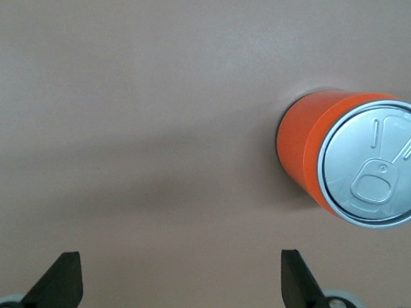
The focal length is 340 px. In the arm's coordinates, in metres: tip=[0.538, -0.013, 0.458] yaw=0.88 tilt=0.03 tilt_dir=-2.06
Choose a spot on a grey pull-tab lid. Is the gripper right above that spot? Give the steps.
Grey pull-tab lid: pixel (382, 163)
Where the gripper would land: (203, 134)
Gap right in the image ≈ 0.228 m
Gap up in the image ≈ -0.014 m
Image right, in the arm's axes = (cos(yaw), sin(yaw)) = (cos(0.88), sin(0.88)) = (0.637, 0.771)
Image up, in the arm's axes = (-sin(yaw), cos(yaw)) = (-0.771, 0.637)
Move = gap right × image right + gap up × image up = 0.228 × (0.637, 0.771) + (-0.014) × (-0.771, 0.637) = (0.156, 0.167) m
New position = tip + move = (0.538, -0.013) + (0.156, 0.167) = (0.694, 0.154) m
Length of the move = √(0.156² + 0.167²) = 0.229 m
Lined up (within 0.02 m)? 0.229 ≥ 0.02, so no
